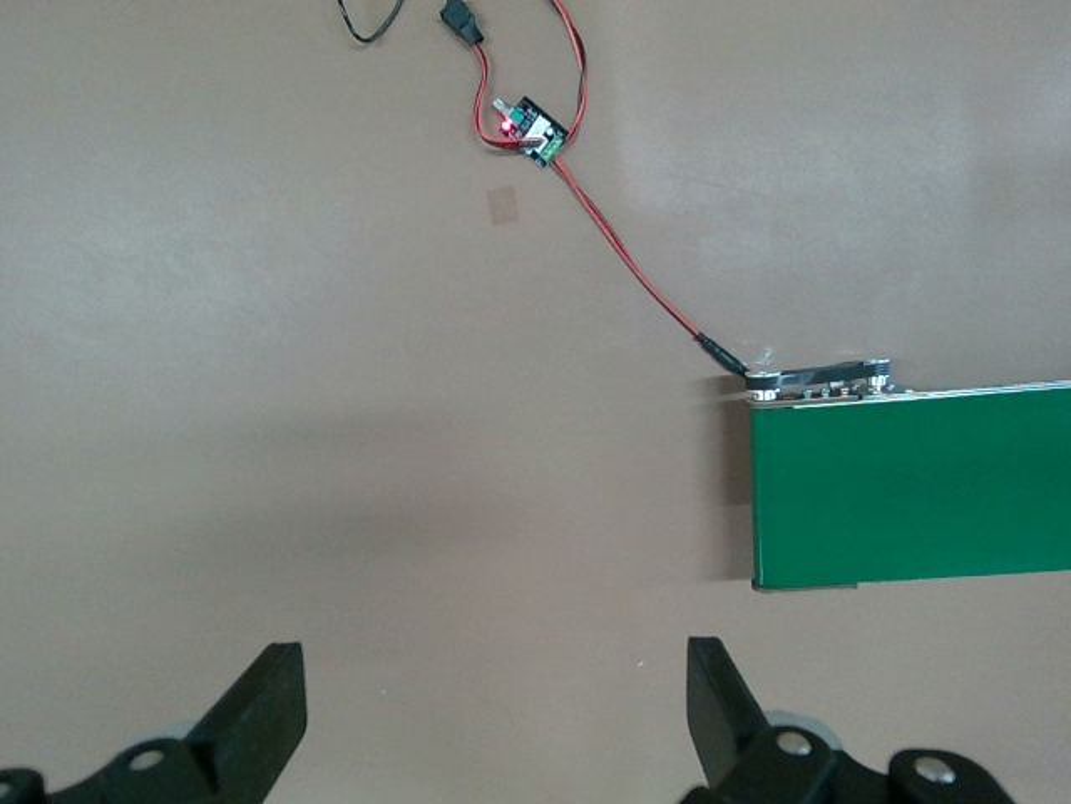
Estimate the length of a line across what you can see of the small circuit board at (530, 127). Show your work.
True size ≈ 6.4 cm
Edge pixels: (500, 101), (558, 152)
Size in pixels = √((558 − 500)² + (152 − 101)²) = 77 px
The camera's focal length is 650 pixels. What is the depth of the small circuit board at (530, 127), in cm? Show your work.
Distance from the camera = focal length × true size / size in pixels = 650 × 6.4 / 77 = 54.0 cm
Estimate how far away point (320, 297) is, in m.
0.569
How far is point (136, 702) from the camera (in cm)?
64.3
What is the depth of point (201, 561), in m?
0.615
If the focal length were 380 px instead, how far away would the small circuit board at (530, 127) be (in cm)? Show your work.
Distance from the camera = focal length × true size / size in pixels = 380 × 6.4 / 77 = 31.6 cm
